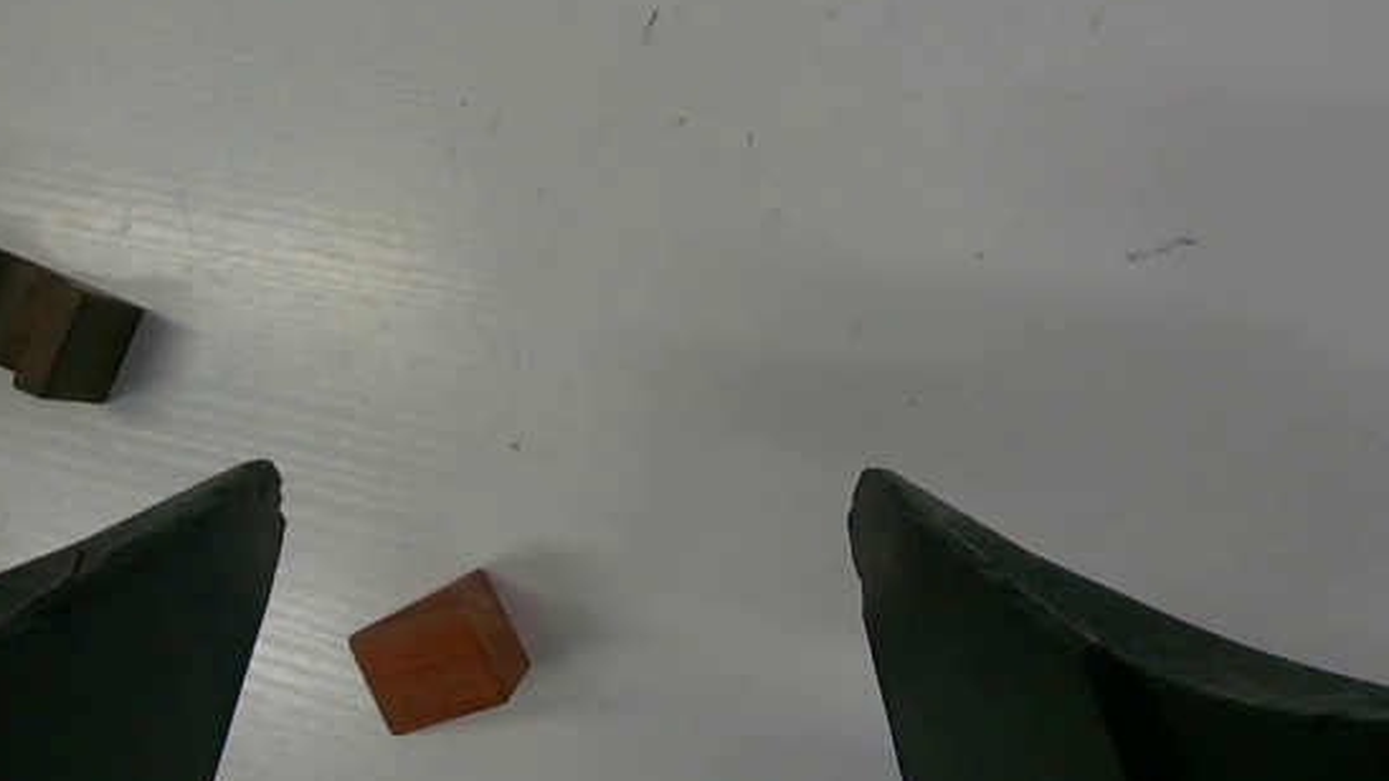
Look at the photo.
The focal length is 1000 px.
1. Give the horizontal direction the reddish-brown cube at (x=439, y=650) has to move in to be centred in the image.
right
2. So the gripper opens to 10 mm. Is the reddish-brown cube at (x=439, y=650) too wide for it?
yes
